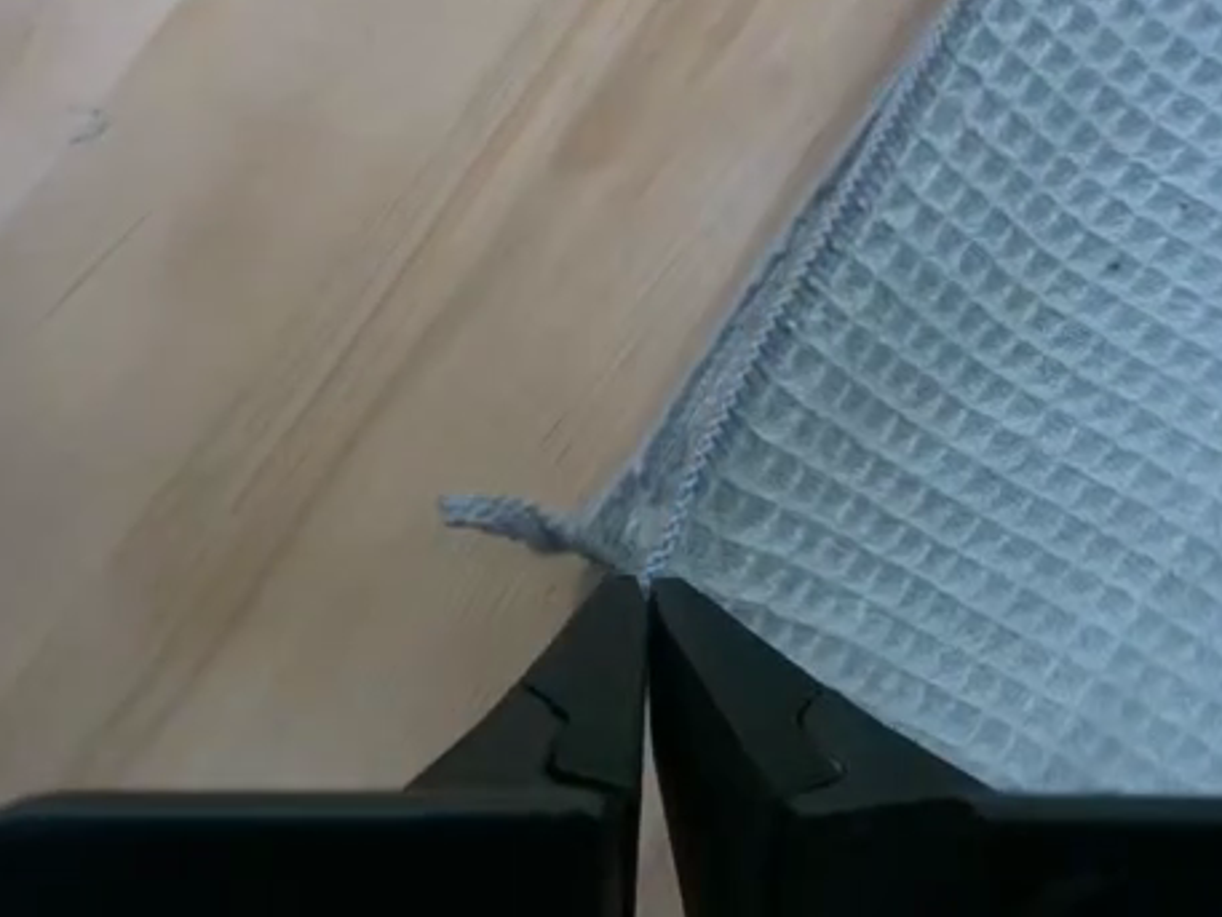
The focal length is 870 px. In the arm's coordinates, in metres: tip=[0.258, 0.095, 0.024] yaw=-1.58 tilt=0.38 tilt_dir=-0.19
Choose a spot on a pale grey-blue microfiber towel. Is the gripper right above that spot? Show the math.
Pale grey-blue microfiber towel: at (1033, 466)
Going straight down, the gripper lands at: (621, 589)
Gap right in the picture ≈ 0.073 m
Gap up in the picture ≈ 0.021 m
Picture right, in the arm's axes = (cos(yaw), sin(yaw)) = (cos(-1.58), sin(-1.58)) = (-0.009, -1.000)
Picture up, in the arm's axes = (-sin(yaw), cos(yaw)) = (1.000, -0.009)
Move = gap right × picture right + gap up × picture up = 0.073 × (-0.009, -1.000) + 0.021 × (1.000, -0.009) = (0.020, -0.073) m
Target = tip + move = (0.258, 0.095) + (0.020, -0.073) = (0.278, 0.022) m
Length of the move = √(0.020² + (-0.073)²) = 0.076 m
Lined up (within 0.02 m)? 0.076 ≥ 0.02, so no
